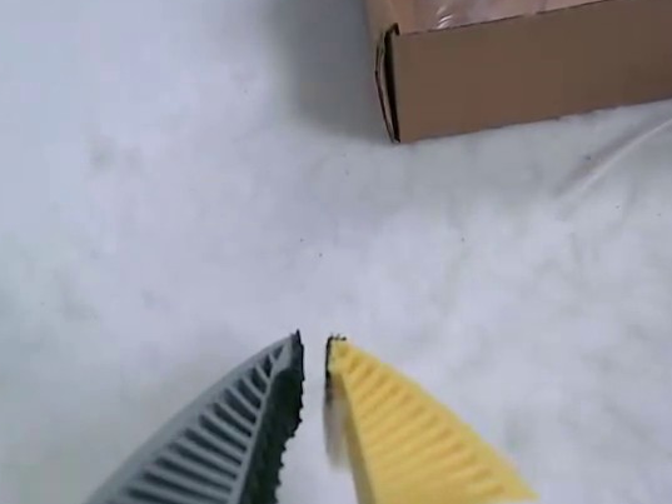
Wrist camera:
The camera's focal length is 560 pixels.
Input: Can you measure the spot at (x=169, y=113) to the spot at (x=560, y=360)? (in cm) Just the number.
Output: 16.0
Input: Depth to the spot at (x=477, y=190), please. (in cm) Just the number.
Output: 18.3
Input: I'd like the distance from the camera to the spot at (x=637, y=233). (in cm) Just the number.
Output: 17.0
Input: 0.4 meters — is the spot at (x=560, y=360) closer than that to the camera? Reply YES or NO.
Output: YES.
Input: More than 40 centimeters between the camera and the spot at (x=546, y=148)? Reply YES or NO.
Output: NO.
